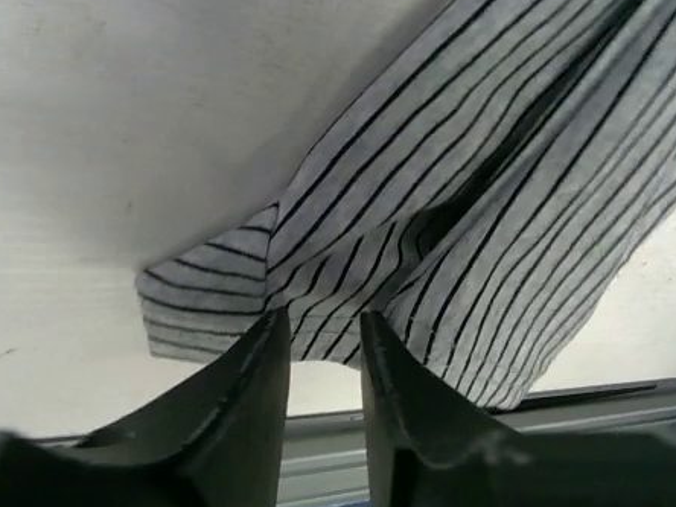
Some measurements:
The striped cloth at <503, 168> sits 15 centimeters from the camera.
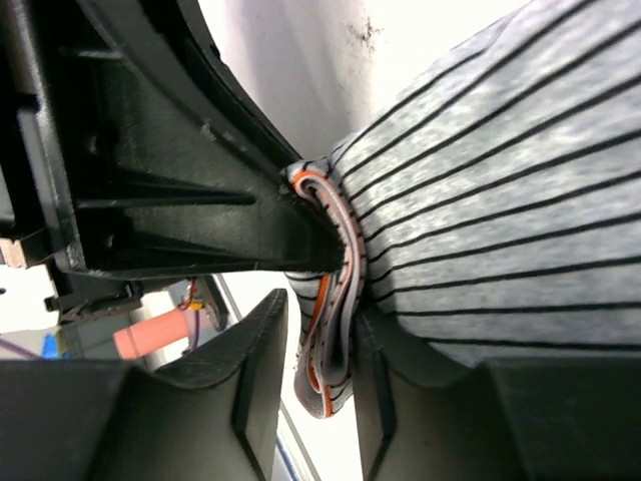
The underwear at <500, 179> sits 9 centimeters from the camera.
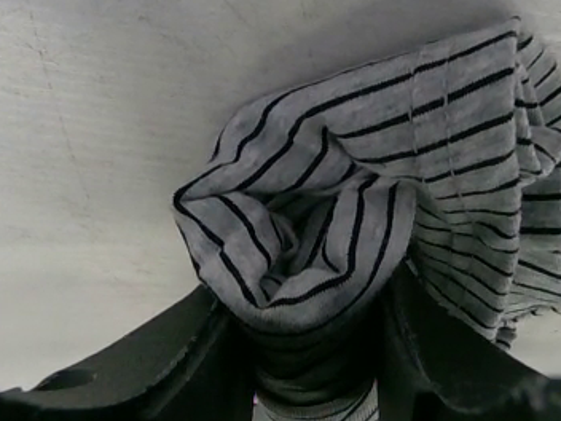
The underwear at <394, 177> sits 11 centimeters from the camera.
